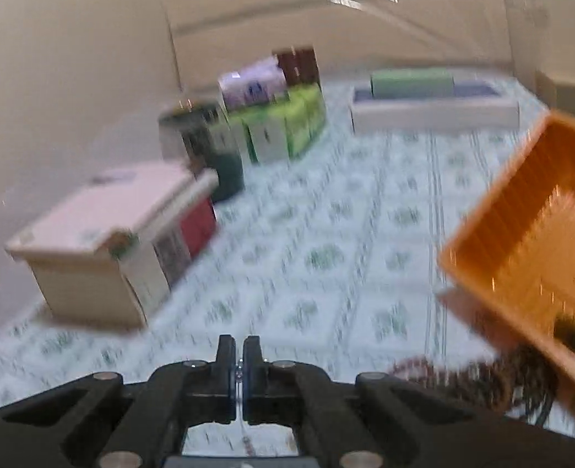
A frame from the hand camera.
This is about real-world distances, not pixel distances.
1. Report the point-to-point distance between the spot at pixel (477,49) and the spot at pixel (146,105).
1.471 m.
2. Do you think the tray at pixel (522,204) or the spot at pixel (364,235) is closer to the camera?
The tray at pixel (522,204).
